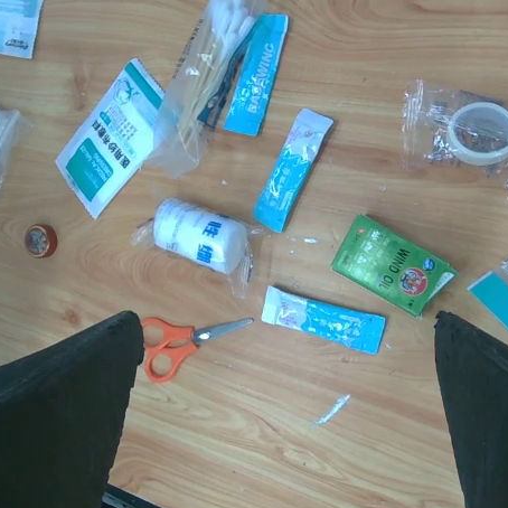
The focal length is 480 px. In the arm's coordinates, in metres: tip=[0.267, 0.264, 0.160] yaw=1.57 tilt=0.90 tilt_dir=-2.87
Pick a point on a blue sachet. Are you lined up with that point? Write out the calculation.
Blue sachet: at (326, 319)
Where the gripper would land, going straight down: (368, 292)
Error right in the image ~ -0.029 m
Error up in the image ~ -0.018 m
Image right, in the arm's axes = (cos(yaw), sin(yaw)) = (cos(1.57), sin(1.57)) = (0.001, 1.000)
Image up, in the arm's axes = (-sin(yaw), cos(yaw)) = (-1.000, 0.001)
Move = error right * image right + error up * image up = -0.029 * (0.001, 1.000) + (-0.018) * (-1.000, 0.001) = (0.018, -0.029) m
New position = tip + move = (0.267, 0.264) + (0.018, -0.029) = (0.285, 0.235) m
Distance to move = sqrt(0.018**2 + (-0.029)**2) = 0.034 m
Lined up (within 0.02 m)? 0.034 >= 0.02, so no
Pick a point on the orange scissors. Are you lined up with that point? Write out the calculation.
Orange scissors: at (180, 339)
Where the gripper would land, going straight down: (368, 292)
Error right in the image ~ -0.135 m
Error up in the image ~ -0.037 m
Image right, in the arm's axes = (cos(yaw), sin(yaw)) = (cos(1.57), sin(1.57)) = (0.001, 1.000)
Image up, in the arm's axes = (-sin(yaw), cos(yaw)) = (-1.000, 0.001)
Move = error right * image right + error up * image up = -0.135 * (0.001, 1.000) + (-0.037) * (-1.000, 0.001) = (0.037, -0.135) m
New position = tip + move = (0.267, 0.264) + (0.037, -0.135) = (0.304, 0.129) m
Distance to move = sqrt(0.037**2 + (-0.135)**2) = 0.140 m
Lined up (within 0.02 m)? 0.140 >= 0.02, so no
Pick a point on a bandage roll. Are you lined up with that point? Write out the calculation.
Bandage roll: at (195, 237)
Where the gripper would land, going straight down: (368, 292)
Error right in the image ~ -0.101 m
Error up in the image ~ 0.032 m
Image right, in the arm's axes = (cos(yaw), sin(yaw)) = (cos(1.57), sin(1.57)) = (0.001, 1.000)
Image up, in the arm's axes = (-sin(yaw), cos(yaw)) = (-1.000, 0.001)
Move = error right * image right + error up * image up = -0.101 * (0.001, 1.000) + 0.032 * (-1.000, 0.001) = (-0.032, -0.101) m
New position = tip + move = (0.267, 0.264) + (-0.032, -0.101) = (0.235, 0.163) m
Distance to move = sqrt((-0.032)**2 + (-0.101)**2) = 0.106 m
Lined up (within 0.02 m)? 0.106 >= 0.02, so no
